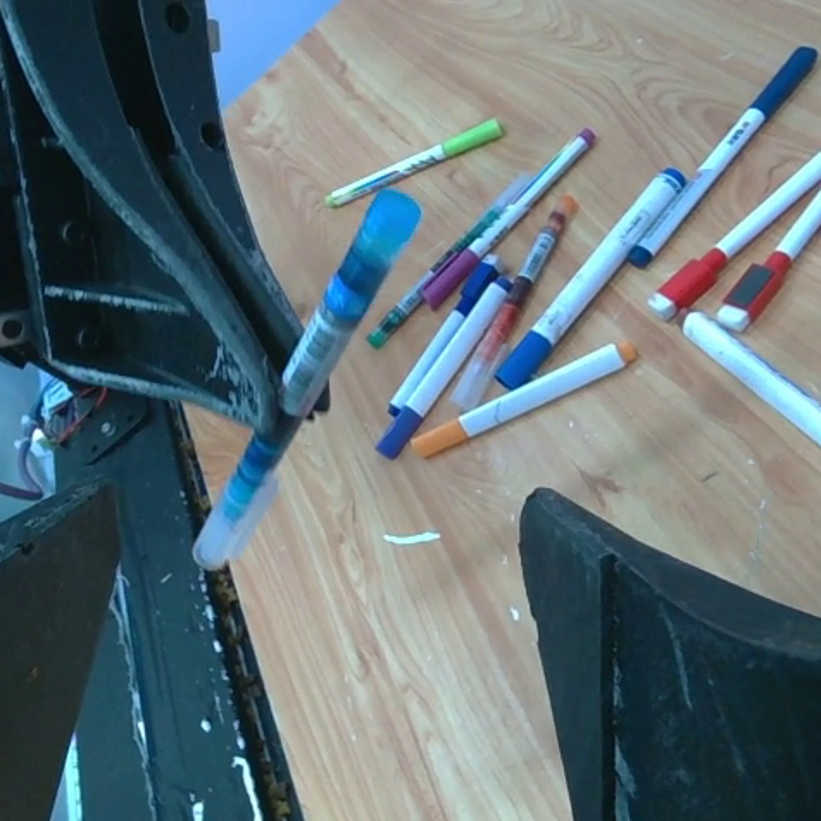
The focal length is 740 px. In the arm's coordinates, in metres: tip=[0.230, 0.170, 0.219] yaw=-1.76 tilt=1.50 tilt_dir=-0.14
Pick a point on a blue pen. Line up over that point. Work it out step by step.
Blue pen: at (794, 69)
Spot straight below the gripper: (610, 706)
Error right in the picture ≈ 0.157 m
Error up in the picture ≈ 0.288 m
Picture right, in the arm's axes = (cos(yaw), sin(yaw)) = (cos(-1.76), sin(-1.76)) = (-0.188, -0.982)
Picture up, in the arm's axes = (-sin(yaw), cos(yaw)) = (0.982, -0.188)
Move = error right · picture right + error up · picture up = 0.157 · (-0.188, -0.982) + 0.288 · (0.982, -0.188) = (0.253, -0.208) m
Target = tip + move = (0.230, 0.170) + (0.253, -0.208) = (0.483, -0.038) m
Length of the move = √(0.253² + (-0.208)²) = 0.328 m
Lined up already (within 0.02 m)? 0.328 ≥ 0.02, so no
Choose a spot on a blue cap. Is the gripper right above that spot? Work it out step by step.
Blue cap: at (520, 366)
Spot straight below the gripper: (610, 706)
Error right in the picture ≈ -0.011 m
Error up in the picture ≈ 0.167 m
Picture right, in the arm's axes = (cos(yaw), sin(yaw)) = (cos(-1.76), sin(-1.76)) = (-0.188, -0.982)
Picture up, in the arm's axes = (-sin(yaw), cos(yaw)) = (0.982, -0.188)
Move = error right · picture right + error up · picture up = -0.011 · (-0.188, -0.982) + 0.167 · (0.982, -0.188) = (0.166, -0.021) m
Target = tip + move = (0.230, 0.170) + (0.166, -0.021) = (0.396, 0.149) m
Length of the move = √(0.166² + (-0.021)²) = 0.167 m
Lined up (within 0.02 m)? 0.167 ≥ 0.02, so no
